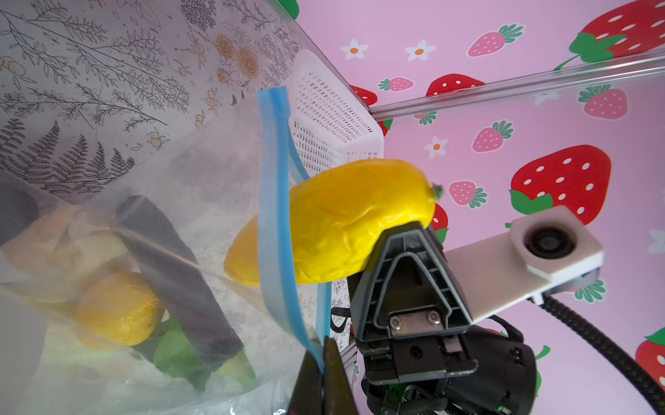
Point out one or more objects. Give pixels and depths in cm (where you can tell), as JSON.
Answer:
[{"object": "blue zipper", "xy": [275, 201]}, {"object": "lemon", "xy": [118, 309], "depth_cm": 20.8}, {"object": "white mesh basket", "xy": [331, 111]}, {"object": "yellow banana", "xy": [352, 219], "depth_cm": 9.8}]

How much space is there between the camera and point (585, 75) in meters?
0.520

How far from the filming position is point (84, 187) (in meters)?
0.231

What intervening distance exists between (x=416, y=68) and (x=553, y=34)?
10.02 inches

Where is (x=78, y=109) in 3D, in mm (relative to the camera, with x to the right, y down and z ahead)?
(-235, -98, 224)

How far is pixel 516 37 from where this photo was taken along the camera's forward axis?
0.473m

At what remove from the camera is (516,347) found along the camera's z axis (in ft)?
0.612

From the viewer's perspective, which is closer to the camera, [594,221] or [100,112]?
[100,112]

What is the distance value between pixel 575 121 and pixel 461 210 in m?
0.295

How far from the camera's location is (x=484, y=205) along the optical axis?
626mm

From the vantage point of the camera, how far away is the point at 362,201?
9.9 cm

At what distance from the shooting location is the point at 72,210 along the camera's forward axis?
0.223 meters

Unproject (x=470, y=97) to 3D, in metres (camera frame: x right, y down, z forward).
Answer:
(0.411, -0.314, 0.643)

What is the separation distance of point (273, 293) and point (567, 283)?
161 millimetres

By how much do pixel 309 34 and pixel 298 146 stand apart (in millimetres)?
238

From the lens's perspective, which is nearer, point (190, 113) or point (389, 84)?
point (190, 113)

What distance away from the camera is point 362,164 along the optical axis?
0.346 feet

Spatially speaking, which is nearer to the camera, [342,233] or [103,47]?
[342,233]
